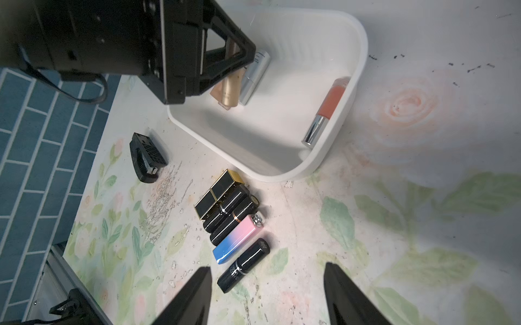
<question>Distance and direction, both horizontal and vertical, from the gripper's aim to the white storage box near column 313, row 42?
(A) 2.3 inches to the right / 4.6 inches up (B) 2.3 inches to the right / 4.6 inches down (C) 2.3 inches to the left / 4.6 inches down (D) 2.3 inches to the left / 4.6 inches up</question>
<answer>A</answer>
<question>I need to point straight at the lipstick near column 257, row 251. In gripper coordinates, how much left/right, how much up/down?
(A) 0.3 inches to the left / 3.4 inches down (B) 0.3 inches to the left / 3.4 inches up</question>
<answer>A</answer>
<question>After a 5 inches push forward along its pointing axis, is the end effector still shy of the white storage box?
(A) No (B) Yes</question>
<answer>B</answer>
